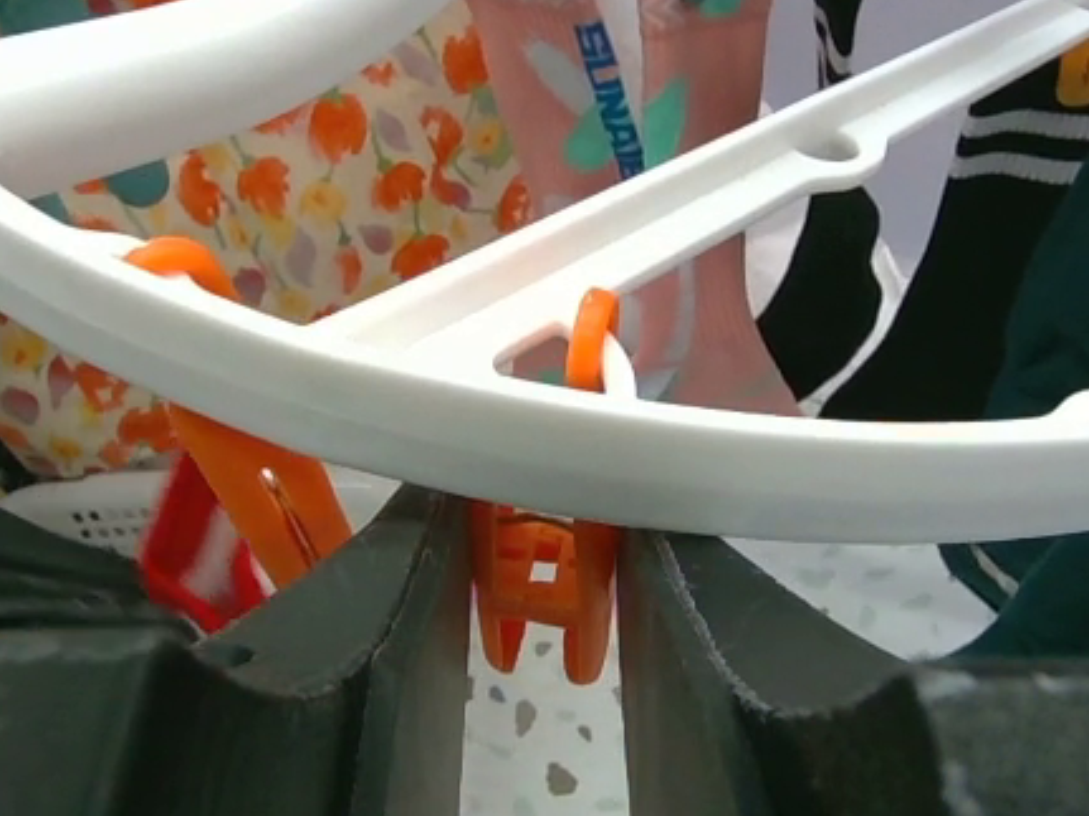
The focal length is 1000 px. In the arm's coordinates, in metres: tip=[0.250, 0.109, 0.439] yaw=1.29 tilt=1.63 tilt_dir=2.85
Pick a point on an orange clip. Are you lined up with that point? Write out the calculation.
Orange clip: at (514, 544)
Spot straight below the gripper: (543, 471)
Error right in the image ≈ -0.003 m
Error up in the image ≈ -0.018 m
Image right, in the arm's axes = (cos(yaw), sin(yaw)) = (cos(1.29), sin(1.29)) = (0.277, 0.961)
Image up, in the arm's axes = (-sin(yaw), cos(yaw)) = (-0.961, 0.277)
Move = error right × image right + error up × image up = -0.003 × (0.277, 0.961) + (-0.018) × (-0.961, 0.277) = (0.016, -0.008) m
New position = tip + move = (0.250, 0.109) + (0.016, -0.008) = (0.266, 0.101) m
Length of the move = √(0.016² + (-0.008)²) = 0.018 m
Lined up (within 0.02 m)? 0.018 < 0.02, so yes
